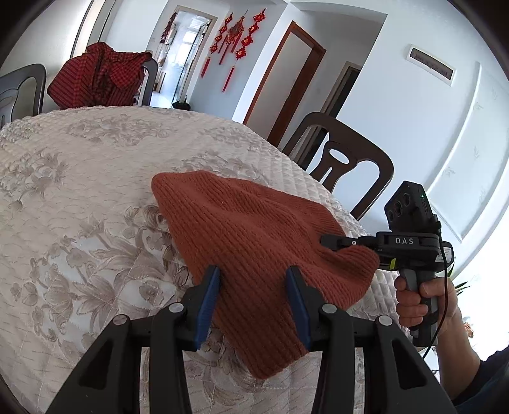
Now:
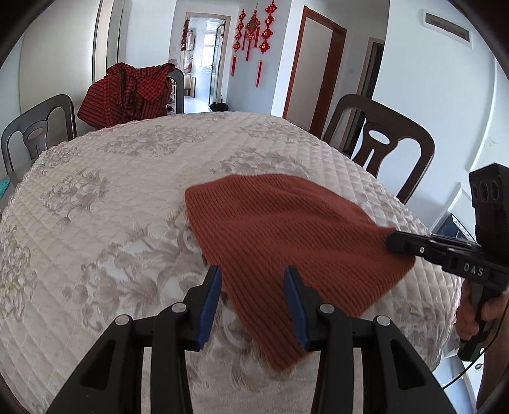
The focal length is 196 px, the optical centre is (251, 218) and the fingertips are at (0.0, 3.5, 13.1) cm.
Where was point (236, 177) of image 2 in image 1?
[207, 174]
